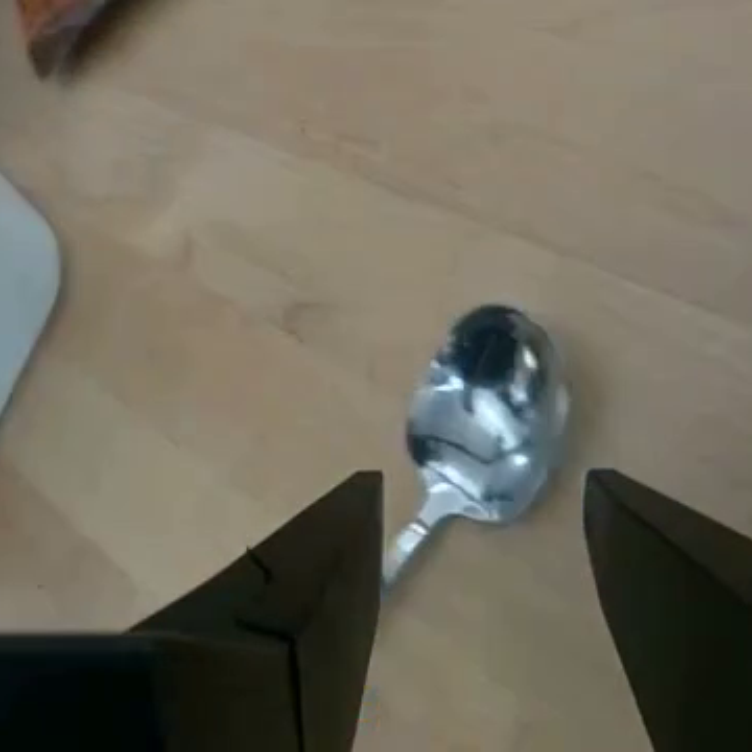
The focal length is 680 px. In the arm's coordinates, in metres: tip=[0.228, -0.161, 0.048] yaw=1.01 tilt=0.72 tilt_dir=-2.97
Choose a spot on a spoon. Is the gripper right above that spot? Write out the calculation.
Spoon: pixel (475, 425)
Spot straight below the gripper: (556, 493)
Offset right in the picture ≈ -0.013 m
Offset up in the picture ≈ 0.014 m
Picture right, in the arm's axes = (cos(yaw), sin(yaw)) = (cos(1.01), sin(1.01)) = (0.532, 0.847)
Picture up, in the arm's axes = (-sin(yaw), cos(yaw)) = (-0.847, 0.532)
Move = offset right × picture right + offset up × picture up = -0.013 × (0.532, 0.847) + 0.014 × (-0.847, 0.532) = (-0.019, -0.004) m
Target = tip + move = (0.228, -0.161) + (-0.019, -0.004) = (0.209, -0.165) m
Length of the move = √((-0.019)² + (-0.004)²) = 0.019 m
Lined up (within 0.02 m)? 0.019 < 0.02, so yes
